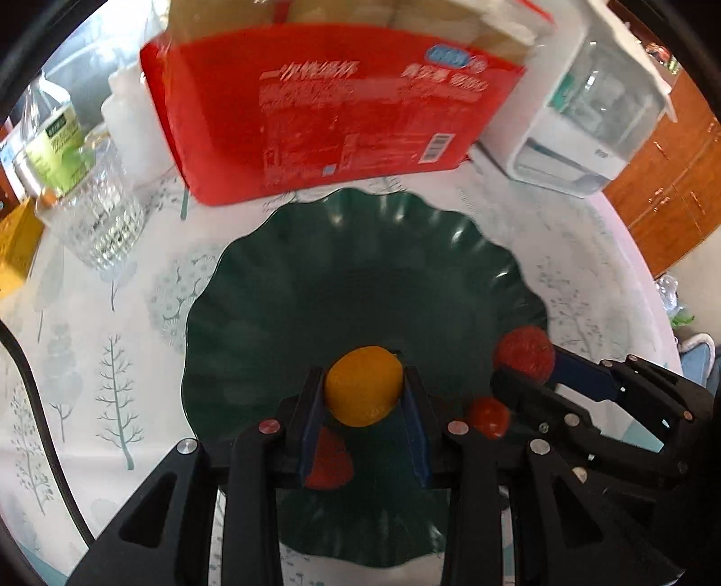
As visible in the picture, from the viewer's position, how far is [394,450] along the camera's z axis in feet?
0.47

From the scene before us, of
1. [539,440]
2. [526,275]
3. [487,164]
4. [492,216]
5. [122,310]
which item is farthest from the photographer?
[487,164]

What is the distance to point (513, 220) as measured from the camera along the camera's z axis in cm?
24.9

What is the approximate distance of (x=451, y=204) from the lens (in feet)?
0.79

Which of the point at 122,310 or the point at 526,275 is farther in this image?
the point at 526,275

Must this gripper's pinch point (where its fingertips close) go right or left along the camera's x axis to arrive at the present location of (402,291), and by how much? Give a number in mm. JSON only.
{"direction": "right", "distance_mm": 29}

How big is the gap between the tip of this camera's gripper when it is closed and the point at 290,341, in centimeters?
5.0

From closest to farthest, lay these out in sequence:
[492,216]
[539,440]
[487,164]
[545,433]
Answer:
1. [539,440]
2. [545,433]
3. [492,216]
4. [487,164]

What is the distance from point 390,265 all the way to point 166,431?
0.610 feet

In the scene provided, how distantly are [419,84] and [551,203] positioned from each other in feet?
0.86

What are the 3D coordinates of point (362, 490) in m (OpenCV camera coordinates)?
(0.002, 0.103, 0.130)

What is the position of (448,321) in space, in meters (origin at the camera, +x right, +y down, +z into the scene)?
(0.060, 0.011, 0.180)

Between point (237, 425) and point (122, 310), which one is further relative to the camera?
point (122, 310)

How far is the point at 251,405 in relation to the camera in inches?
5.33

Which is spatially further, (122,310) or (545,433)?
(122,310)

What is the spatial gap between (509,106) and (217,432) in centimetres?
38.4

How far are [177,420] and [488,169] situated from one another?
0.39 m

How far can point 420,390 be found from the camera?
0.10m

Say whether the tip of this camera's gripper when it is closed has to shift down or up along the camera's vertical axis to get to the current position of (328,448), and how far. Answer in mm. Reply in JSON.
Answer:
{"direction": "down", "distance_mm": 31}

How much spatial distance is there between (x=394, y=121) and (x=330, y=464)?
0.723 feet

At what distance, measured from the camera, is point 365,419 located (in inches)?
4.12

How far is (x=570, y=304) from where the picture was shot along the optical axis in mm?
219

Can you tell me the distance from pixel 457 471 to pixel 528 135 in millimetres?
311

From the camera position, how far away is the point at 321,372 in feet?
0.37

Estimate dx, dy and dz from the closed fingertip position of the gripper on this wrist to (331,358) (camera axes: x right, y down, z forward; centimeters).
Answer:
(-1.5, -0.4, 2.8)

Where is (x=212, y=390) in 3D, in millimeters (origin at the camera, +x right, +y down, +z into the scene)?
(-77, 45, 127)

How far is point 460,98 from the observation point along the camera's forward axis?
6.23 inches
